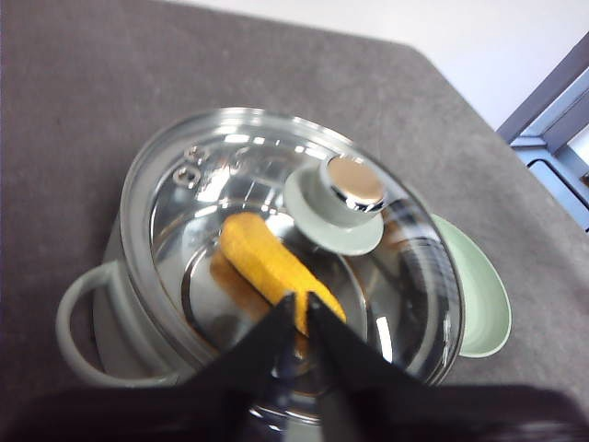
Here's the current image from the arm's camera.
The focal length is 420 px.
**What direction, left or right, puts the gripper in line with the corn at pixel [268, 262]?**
left

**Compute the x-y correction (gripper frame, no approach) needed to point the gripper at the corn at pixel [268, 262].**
left 27 mm and down 74 mm

